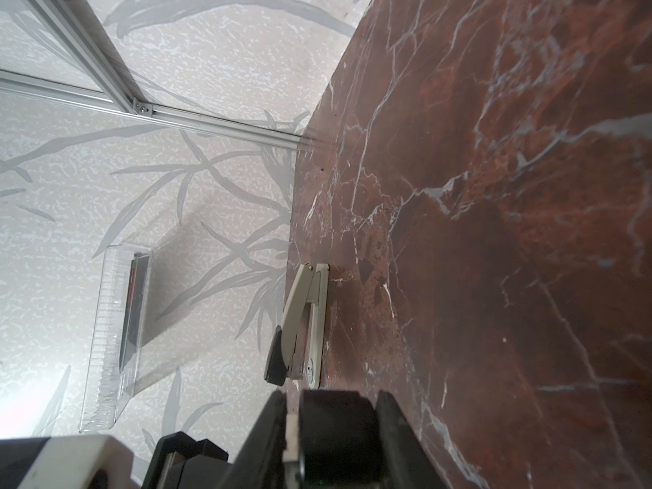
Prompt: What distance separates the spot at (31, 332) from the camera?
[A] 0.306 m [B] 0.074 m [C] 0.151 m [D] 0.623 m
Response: D

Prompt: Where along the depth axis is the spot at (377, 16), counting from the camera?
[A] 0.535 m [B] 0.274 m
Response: B

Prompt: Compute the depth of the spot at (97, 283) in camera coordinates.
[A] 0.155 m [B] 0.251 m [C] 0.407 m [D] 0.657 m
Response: D

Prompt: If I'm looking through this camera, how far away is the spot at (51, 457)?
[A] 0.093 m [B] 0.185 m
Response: A

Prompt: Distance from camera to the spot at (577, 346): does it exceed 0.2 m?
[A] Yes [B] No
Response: B

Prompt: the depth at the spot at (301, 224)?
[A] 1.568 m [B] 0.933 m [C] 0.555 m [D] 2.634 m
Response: C

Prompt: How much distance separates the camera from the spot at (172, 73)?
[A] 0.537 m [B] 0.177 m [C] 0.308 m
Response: A

